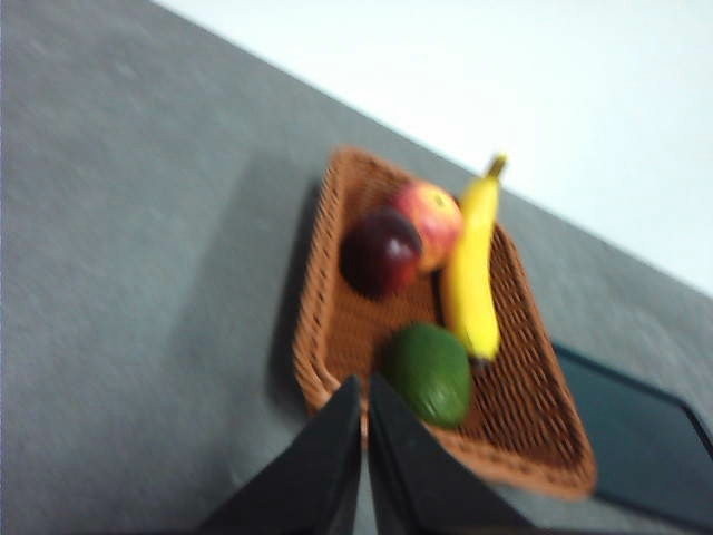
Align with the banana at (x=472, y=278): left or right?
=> Right
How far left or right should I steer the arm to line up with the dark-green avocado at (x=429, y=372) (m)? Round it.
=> Right by 0.04 m
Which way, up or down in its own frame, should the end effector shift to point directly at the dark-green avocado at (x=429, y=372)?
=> Down
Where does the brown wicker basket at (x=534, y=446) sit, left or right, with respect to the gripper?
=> Right
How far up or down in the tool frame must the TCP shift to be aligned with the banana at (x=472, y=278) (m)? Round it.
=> Down by 0.08 m
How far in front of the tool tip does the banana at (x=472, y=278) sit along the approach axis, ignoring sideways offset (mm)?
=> 282 mm
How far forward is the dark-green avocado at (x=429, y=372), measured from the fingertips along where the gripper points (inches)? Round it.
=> 6 in
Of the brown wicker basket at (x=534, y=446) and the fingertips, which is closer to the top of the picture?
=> The fingertips
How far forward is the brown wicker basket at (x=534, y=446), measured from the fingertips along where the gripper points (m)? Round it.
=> 0.16 m
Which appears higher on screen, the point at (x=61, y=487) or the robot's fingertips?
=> The robot's fingertips
